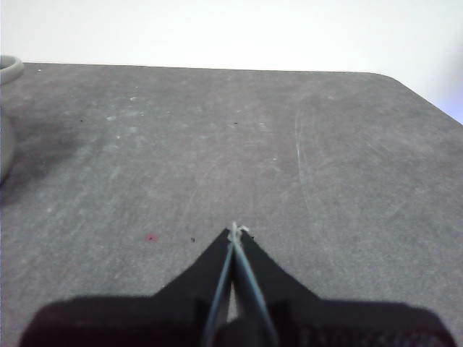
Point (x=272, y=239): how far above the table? Its height is 0.0 cm.
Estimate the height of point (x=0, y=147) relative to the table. Its height is 4.9 cm.
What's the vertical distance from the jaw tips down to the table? The drop is 11.4 cm.
